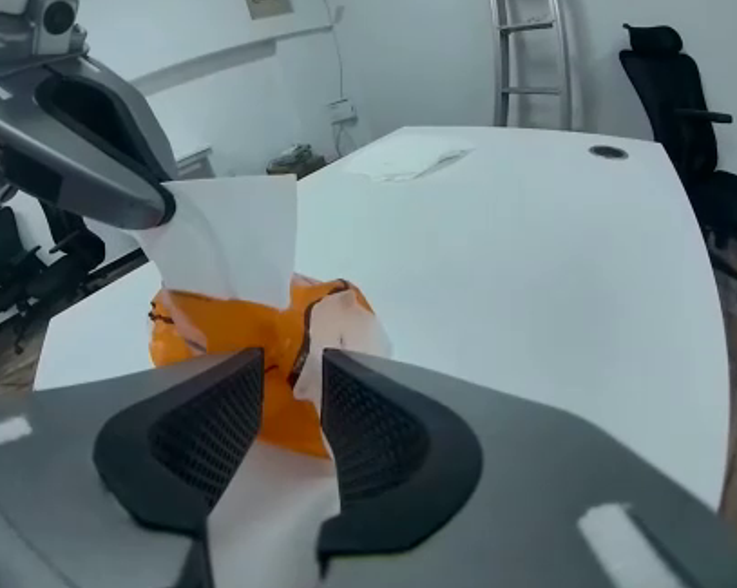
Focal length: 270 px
Work out how far the white tissue located at (238, 228) is from the camera's viewpoint.

10.4 cm.

From where this photo was taken, how far away is the spot at (136, 331)?

23.3 cm.

How distant is the white tissue located at (238, 228) from the spot at (495, 250)?

22.7 cm.

Quick one: the spot at (536, 205) nearer the lens than the spot at (180, 55)?

Yes.

